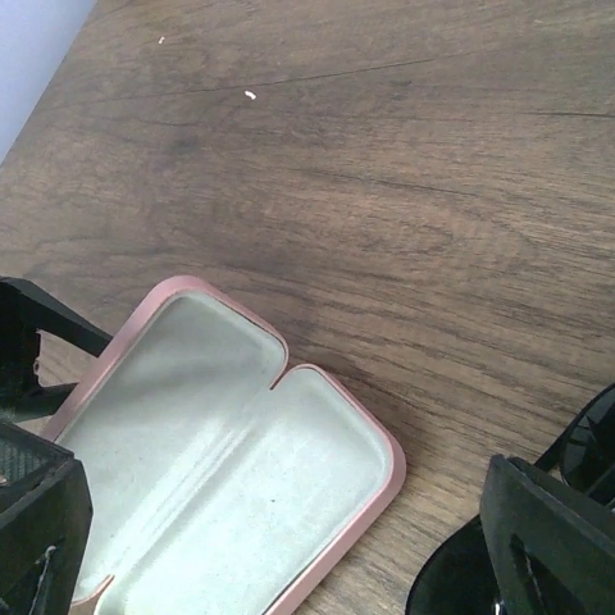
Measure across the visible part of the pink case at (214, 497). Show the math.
Physical size ≈ 11.9 cm
Edge pixels: (78, 384), (316, 583)
Size in the image = sqrt((316 - 78)^2 + (583 - 384)^2) = 310 px
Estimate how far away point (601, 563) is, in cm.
6.7
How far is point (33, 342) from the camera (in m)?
0.23
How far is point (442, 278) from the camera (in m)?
0.22
